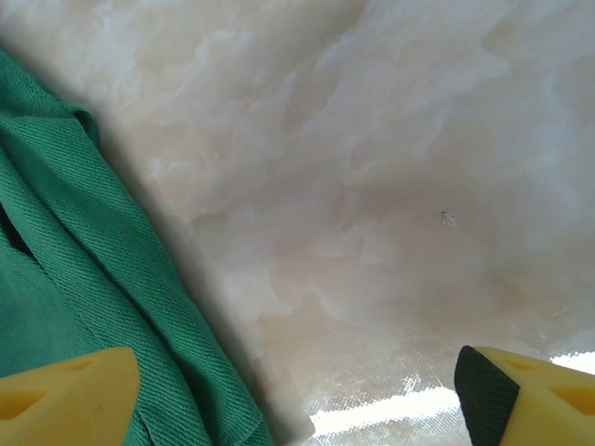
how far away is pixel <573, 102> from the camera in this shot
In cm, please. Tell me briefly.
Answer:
Pixel <573, 102> lies at roughly 10.7 cm from the camera.
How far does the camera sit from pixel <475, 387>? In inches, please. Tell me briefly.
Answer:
The depth of pixel <475, 387> is 3.4 in.
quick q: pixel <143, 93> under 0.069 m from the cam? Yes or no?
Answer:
No.
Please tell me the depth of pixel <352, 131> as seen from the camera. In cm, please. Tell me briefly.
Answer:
Relative to the camera, pixel <352, 131> sits at a depth of 13.0 cm.
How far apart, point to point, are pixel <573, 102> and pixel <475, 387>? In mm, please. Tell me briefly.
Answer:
The vector from pixel <573, 102> to pixel <475, 387> has a length of 87 mm.
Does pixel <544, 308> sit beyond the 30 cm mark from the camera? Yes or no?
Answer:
No.
